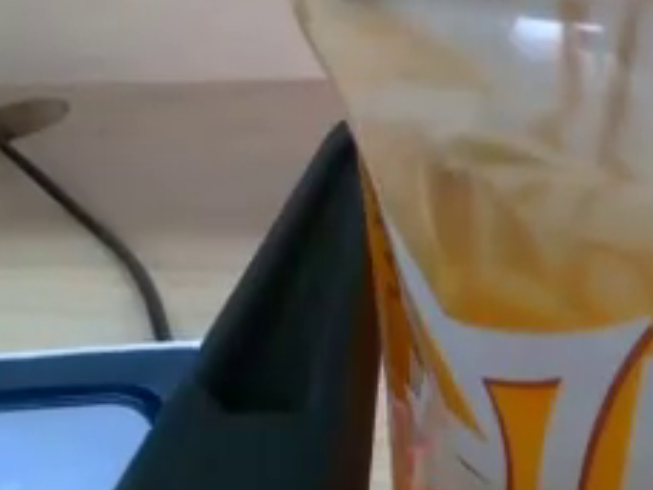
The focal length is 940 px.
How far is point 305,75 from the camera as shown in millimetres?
469

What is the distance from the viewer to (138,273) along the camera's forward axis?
1.146ft

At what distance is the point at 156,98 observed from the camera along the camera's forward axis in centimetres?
48.7

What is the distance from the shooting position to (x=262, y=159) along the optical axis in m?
0.411

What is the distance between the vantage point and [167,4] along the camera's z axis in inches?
18.77

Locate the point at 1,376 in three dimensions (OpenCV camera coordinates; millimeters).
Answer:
(-61, 25, 202)

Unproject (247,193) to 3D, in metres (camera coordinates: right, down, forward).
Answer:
(-0.030, -0.021, 0.388)

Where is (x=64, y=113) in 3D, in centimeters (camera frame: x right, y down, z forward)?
(-12.5, -6.5, 49.0)

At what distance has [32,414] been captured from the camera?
193 millimetres

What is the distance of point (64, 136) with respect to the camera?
46.9 cm

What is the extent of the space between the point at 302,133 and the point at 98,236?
96 millimetres

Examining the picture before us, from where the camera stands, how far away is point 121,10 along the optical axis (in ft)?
1.598

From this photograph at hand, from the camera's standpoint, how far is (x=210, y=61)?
486 millimetres
